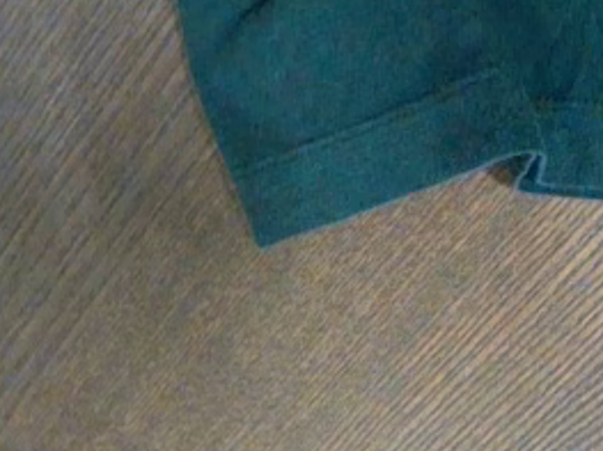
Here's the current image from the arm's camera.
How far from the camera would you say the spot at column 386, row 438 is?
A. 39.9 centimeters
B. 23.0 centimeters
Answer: B
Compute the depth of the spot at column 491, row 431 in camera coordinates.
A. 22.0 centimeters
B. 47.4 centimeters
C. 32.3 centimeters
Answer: A
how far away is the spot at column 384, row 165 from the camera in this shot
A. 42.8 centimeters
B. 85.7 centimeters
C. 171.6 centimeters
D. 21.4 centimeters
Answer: D
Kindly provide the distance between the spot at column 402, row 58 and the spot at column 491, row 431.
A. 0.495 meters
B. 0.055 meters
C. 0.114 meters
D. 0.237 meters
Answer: C
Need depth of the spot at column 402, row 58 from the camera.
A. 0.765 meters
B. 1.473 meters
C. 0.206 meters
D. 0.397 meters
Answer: C
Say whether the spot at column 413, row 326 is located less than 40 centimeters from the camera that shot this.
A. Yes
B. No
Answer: A
